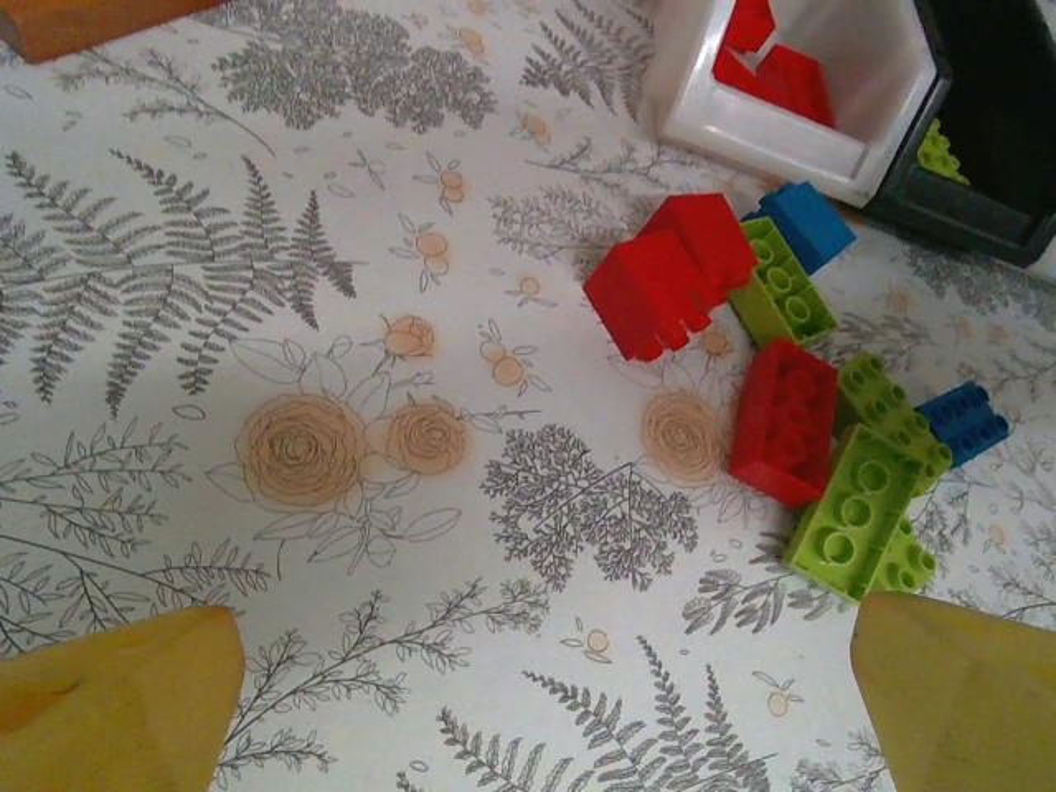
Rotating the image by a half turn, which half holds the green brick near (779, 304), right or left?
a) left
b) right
a
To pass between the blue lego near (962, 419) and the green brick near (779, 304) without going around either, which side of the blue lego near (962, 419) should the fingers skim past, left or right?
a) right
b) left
b
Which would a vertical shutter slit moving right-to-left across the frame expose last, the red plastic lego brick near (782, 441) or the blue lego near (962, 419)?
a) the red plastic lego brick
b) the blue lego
a
